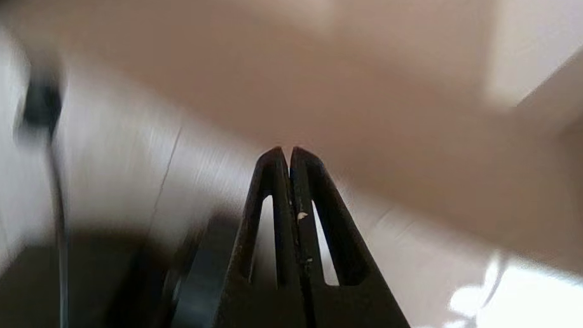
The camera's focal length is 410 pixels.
depth reading for pixel x=395, y=277 (m): 0.448
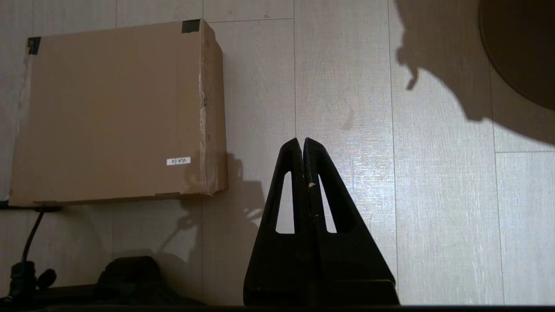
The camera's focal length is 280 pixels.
depth reading for pixel x=321, y=15 (m): 0.558
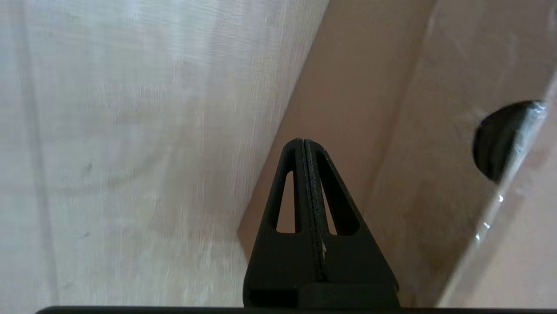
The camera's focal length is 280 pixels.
depth reading for pixel x=31, y=72 (m): 0.121
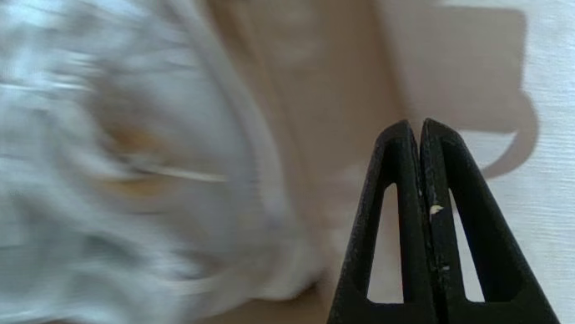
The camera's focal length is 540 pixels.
depth reading for pixel x=292, y=261 (m): 0.219
